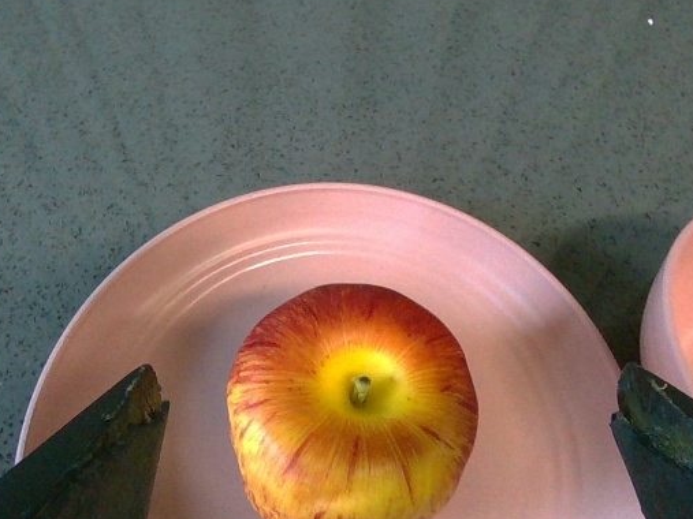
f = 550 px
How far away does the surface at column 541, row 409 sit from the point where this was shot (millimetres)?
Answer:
197 mm
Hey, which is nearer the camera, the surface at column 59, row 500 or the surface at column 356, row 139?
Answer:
the surface at column 59, row 500
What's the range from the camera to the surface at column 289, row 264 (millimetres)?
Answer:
224 mm
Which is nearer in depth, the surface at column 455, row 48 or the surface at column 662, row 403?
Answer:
the surface at column 662, row 403
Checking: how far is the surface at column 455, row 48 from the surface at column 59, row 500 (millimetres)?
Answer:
333 mm
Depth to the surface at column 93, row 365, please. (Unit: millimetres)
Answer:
183 mm
